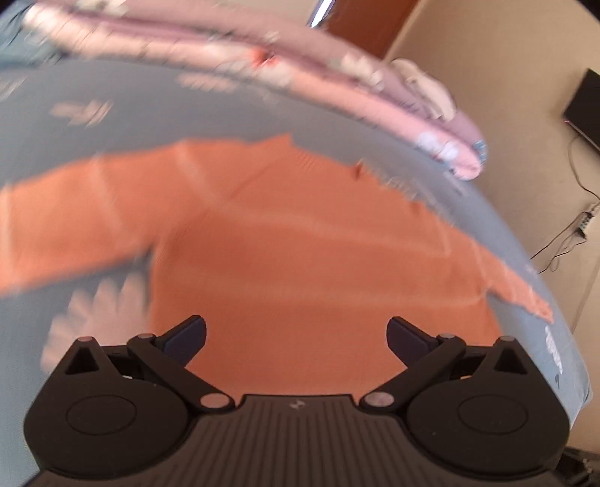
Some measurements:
- camera proximity the spot at pixel (458, 267) vs the spot at pixel (426, 69): The spot at pixel (458, 267)
- the spot at pixel (344, 149) camera range: 537 millimeters
- sensor-to-spot at pixel (395, 223) distance: 392 millimeters
- Euclidean distance the spot at pixel (112, 380) to the spot at pixel (282, 417): 50 millimeters
- the spot at pixel (112, 380) distance from viewpoint: 61 millimeters
